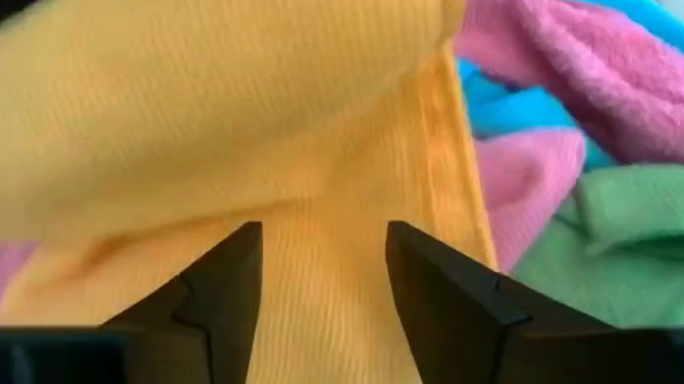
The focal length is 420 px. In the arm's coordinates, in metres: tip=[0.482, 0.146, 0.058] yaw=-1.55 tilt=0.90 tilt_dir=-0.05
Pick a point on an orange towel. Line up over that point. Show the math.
Orange towel: at (203, 96)
Where the gripper would land: (318, 266)
Gap right in the image: about -0.033 m
Gap up in the image: about 0.021 m
Image right, in the arm's axes = (cos(yaw), sin(yaw)) = (cos(-1.55), sin(-1.55)) = (0.021, -1.000)
Image up, in the arm's axes = (-sin(yaw), cos(yaw)) = (1.000, 0.021)
Move = gap right * image right + gap up * image up = -0.033 * (0.021, -1.000) + 0.021 * (1.000, 0.021) = (0.020, 0.033) m
New position = tip + move = (0.482, 0.146) + (0.020, 0.033) = (0.502, 0.179) m
Distance to move = sqrt(0.020^2 + 0.033^2) = 0.039 m
Lined up before the move (within 0.02 m)? 0.039 >= 0.02, so no
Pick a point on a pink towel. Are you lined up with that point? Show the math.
Pink towel: at (550, 41)
Where the gripper would land: (318, 266)
Gap right in the image: about 0.102 m
Gap up in the image: about 0.098 m
Image right, in the arm's axes = (cos(yaw), sin(yaw)) = (cos(-1.55), sin(-1.55)) = (0.021, -1.000)
Image up, in the arm's axes = (-sin(yaw), cos(yaw)) = (1.000, 0.021)
Move = gap right * image right + gap up * image up = 0.102 * (0.021, -1.000) + 0.098 * (1.000, 0.021) = (0.100, -0.100) m
New position = tip + move = (0.482, 0.146) + (0.100, -0.100) = (0.582, 0.046) m
Distance to move = sqrt(0.100^2 + (-0.100)^2) = 0.141 m
Lined up (within 0.02 m)? 0.141 >= 0.02, so no
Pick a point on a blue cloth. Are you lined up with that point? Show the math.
Blue cloth: at (507, 111)
Where the gripper would land: (318, 266)
Gap right in the image: about 0.079 m
Gap up in the image: about 0.065 m
Image right, in the arm's axes = (cos(yaw), sin(yaw)) = (cos(-1.55), sin(-1.55)) = (0.021, -1.000)
Image up, in the arm's axes = (-sin(yaw), cos(yaw)) = (1.000, 0.021)
Move = gap right * image right + gap up * image up = 0.079 * (0.021, -1.000) + 0.065 * (1.000, 0.021) = (0.067, -0.078) m
New position = tip + move = (0.482, 0.146) + (0.067, -0.078) = (0.549, 0.068) m
Distance to move = sqrt(0.067^2 + (-0.078)^2) = 0.103 m
Lined up (within 0.02 m)? 0.103 >= 0.02, so no
